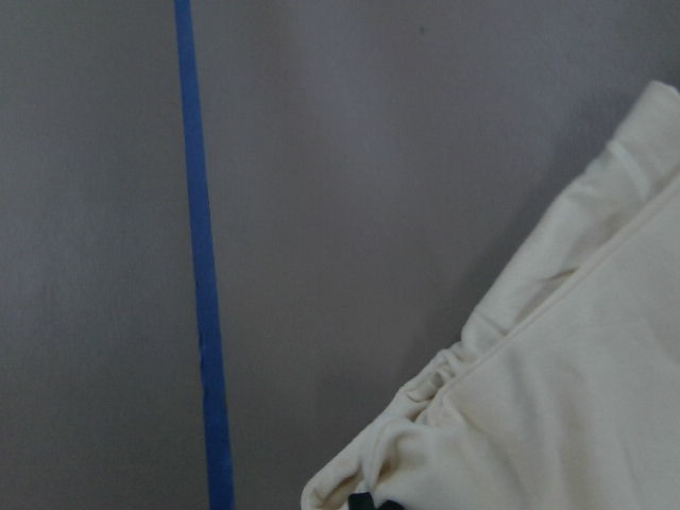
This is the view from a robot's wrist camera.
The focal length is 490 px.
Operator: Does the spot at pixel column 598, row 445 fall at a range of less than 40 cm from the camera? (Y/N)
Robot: Y.
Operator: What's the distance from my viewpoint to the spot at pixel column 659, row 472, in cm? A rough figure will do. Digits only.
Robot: 17
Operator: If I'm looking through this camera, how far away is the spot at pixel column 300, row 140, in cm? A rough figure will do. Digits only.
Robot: 23
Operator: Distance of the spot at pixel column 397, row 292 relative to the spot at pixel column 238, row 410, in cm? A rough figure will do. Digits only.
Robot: 8
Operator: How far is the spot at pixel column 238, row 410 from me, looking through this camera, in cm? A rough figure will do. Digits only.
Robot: 20
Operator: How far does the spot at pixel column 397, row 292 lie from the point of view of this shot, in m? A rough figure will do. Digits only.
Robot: 0.20
